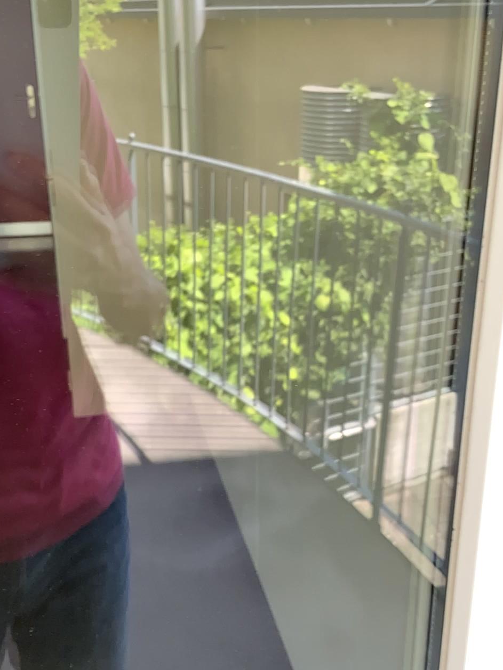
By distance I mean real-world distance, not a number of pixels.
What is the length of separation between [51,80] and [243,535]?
190cm

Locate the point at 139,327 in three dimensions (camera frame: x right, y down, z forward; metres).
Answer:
(-0.13, -0.01, 1.00)

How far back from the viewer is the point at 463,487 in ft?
1.40

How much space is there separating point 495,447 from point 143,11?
3.11m

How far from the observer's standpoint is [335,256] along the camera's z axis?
1.57 metres

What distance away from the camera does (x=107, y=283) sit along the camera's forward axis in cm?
90

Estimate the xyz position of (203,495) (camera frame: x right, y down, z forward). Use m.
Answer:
(-0.17, 0.56, 2.96)

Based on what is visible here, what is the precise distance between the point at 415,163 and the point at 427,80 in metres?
0.11

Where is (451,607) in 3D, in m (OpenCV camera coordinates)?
(0.10, 0.14, 0.45)

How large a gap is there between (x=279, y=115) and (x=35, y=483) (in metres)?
1.03

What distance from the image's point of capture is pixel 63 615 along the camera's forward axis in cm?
113

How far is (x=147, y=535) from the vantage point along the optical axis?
2.76 meters

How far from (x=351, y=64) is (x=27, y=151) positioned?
81 cm

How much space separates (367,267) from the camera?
1393mm

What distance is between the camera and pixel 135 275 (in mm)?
948

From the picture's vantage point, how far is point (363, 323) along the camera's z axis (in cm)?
144

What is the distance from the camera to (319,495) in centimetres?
177
